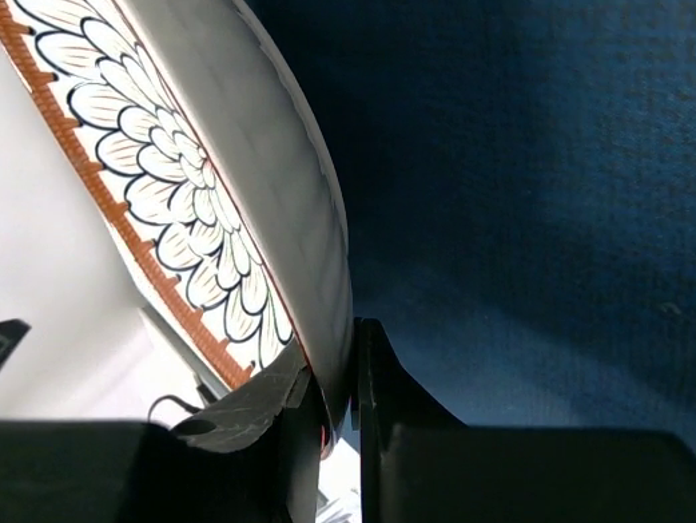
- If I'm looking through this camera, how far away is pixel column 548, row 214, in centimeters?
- 10.8 cm
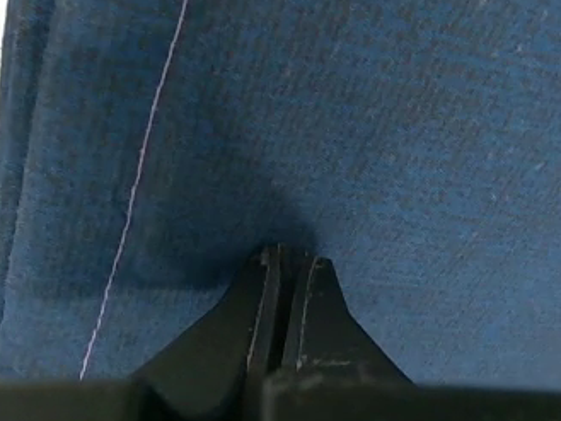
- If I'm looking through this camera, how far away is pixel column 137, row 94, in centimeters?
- 11.1 cm
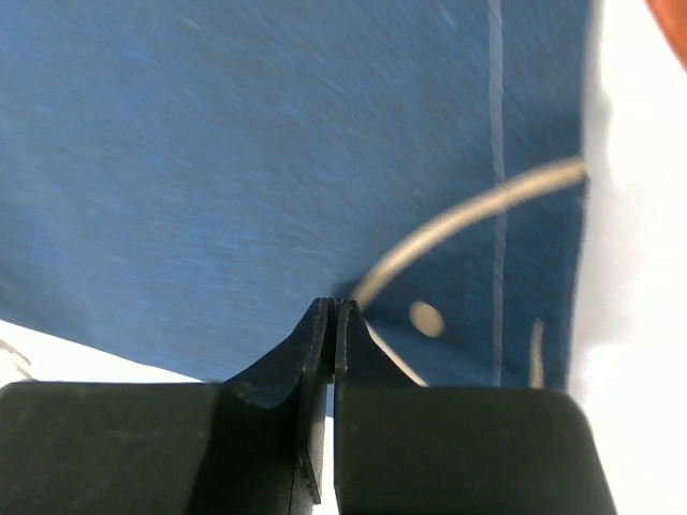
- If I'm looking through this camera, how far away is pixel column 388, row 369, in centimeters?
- 8.5 cm
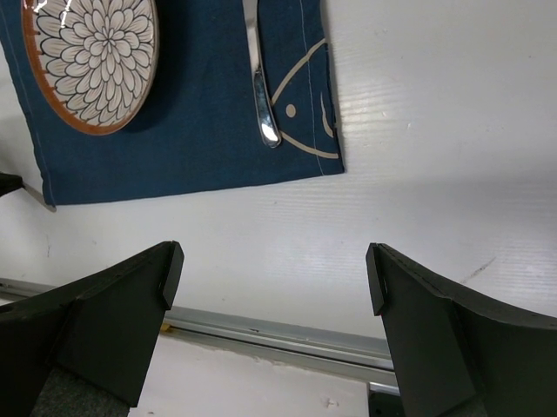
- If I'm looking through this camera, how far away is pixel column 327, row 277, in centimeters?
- 33.4 cm
